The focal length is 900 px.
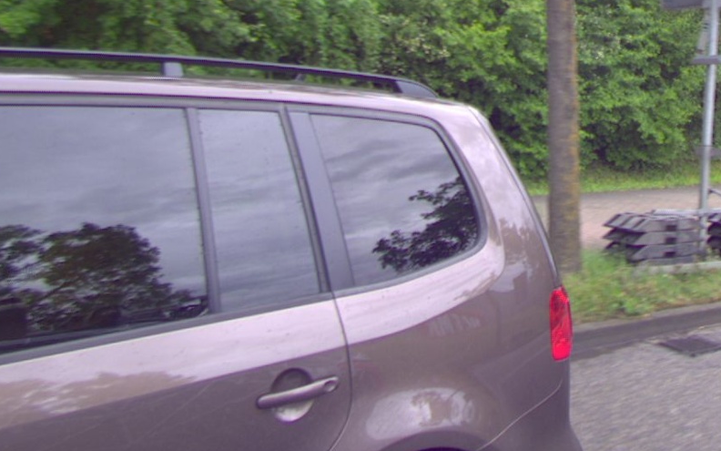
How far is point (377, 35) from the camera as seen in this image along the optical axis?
1308cm

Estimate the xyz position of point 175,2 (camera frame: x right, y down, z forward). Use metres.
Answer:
(-2.34, -2.79, 12.20)

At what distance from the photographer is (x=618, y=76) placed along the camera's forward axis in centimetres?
1658

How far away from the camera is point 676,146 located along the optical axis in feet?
62.3

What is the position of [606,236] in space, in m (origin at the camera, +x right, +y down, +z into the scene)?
(2.04, 0.11, 7.36)

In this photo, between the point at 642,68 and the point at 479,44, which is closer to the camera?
the point at 479,44

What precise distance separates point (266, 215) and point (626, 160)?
15.3m

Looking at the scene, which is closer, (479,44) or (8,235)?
(8,235)

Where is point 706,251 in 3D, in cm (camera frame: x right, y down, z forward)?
(302, 25, 761)

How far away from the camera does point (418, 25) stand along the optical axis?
48.5 ft

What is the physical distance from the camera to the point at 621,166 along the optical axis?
17.5 metres

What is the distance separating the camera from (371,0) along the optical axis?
555 inches

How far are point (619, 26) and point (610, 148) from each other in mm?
2430

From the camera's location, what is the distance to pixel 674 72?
705 inches

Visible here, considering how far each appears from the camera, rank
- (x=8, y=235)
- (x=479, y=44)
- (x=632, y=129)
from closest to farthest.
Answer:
1. (x=8, y=235)
2. (x=479, y=44)
3. (x=632, y=129)

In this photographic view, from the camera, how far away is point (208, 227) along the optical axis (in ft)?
10.7

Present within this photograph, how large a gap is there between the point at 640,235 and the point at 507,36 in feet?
28.2

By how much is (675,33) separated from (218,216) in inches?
640

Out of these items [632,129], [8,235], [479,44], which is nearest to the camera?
[8,235]

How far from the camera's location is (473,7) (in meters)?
14.5

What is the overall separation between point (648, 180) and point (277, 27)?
679 centimetres

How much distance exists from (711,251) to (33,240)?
6238 mm
